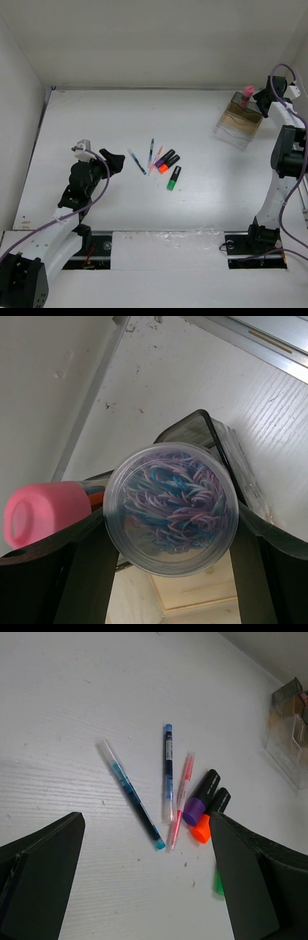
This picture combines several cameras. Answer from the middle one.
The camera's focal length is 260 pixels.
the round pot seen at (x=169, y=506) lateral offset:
0.1 cm left
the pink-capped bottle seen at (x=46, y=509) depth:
14.4 cm
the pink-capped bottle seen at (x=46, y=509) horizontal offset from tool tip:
7.2 cm left
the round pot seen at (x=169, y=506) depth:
11.6 cm
